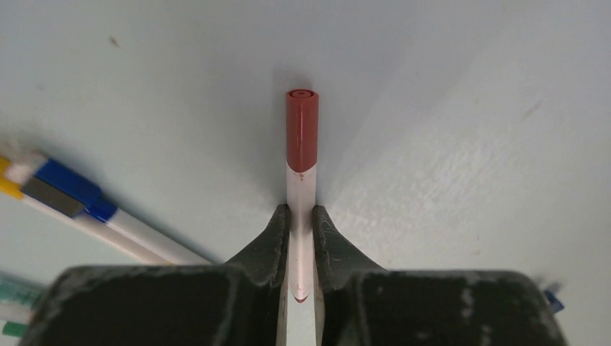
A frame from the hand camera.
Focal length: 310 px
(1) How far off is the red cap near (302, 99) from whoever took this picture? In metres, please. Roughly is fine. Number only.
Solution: 0.11
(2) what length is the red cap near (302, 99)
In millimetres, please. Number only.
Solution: 33
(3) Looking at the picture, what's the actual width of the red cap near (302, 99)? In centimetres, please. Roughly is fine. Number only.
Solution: 1
